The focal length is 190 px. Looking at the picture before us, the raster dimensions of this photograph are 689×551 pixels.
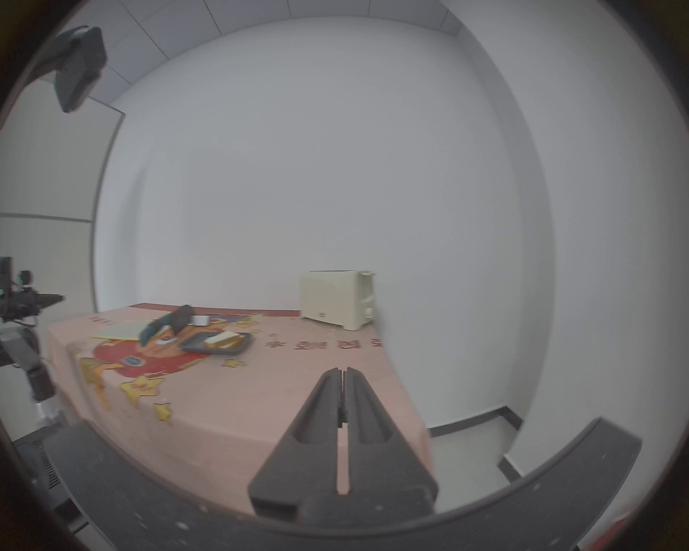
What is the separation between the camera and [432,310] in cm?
74.5

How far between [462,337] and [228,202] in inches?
48.61

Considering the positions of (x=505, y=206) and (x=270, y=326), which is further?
(x=505, y=206)

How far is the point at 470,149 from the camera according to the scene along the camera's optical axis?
71.1cm

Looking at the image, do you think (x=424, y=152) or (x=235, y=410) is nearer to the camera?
(x=235, y=410)

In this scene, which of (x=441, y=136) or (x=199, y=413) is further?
(x=441, y=136)

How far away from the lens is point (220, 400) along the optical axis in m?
0.195

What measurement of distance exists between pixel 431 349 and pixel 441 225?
552mm

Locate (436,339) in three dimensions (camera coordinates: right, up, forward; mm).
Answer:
(416, -282, 751)

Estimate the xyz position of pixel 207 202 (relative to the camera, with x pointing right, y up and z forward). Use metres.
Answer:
(-0.636, 0.343, 0.719)

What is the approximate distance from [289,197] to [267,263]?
0.290 meters

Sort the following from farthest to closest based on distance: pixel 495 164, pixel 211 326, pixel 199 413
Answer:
1. pixel 495 164
2. pixel 211 326
3. pixel 199 413

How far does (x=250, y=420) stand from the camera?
17.1 cm

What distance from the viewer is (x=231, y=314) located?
63.8cm

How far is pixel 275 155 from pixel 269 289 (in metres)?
0.597

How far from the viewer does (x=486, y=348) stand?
2.475 feet

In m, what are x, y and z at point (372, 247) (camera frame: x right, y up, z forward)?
(0.117, 0.114, 0.733)

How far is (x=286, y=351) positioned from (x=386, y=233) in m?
0.573

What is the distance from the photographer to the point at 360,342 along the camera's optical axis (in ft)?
1.368

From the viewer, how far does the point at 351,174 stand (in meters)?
0.721

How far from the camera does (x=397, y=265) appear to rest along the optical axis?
736mm

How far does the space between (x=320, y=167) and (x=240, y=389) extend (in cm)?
80.0

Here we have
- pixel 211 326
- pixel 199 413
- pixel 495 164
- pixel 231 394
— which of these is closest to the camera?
pixel 199 413
